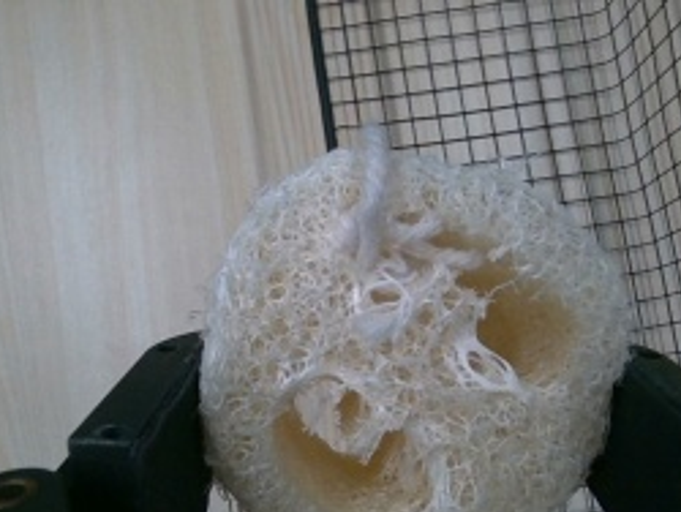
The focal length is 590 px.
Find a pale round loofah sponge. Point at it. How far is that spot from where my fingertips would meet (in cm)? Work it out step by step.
Where the fingertips would meet: at (386, 361), depth: about 11.2 cm
Pale round loofah sponge: at (418, 333), depth: about 6.9 cm
Ahead = object depth - fingertip depth = 6.9 - 11.2 = -4.3 cm
Right of the fingertips: about 0.0 cm
Down from the fingertips: about -0.6 cm
Straight-line distance = sqrt(ahead^2 + right^2 + down^2) = sqrt((-4.3)^2 + 0.0^2 + (-0.6)^2) = 4.3 cm
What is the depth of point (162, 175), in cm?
28.3
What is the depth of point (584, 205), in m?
0.281
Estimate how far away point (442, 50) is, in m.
0.288
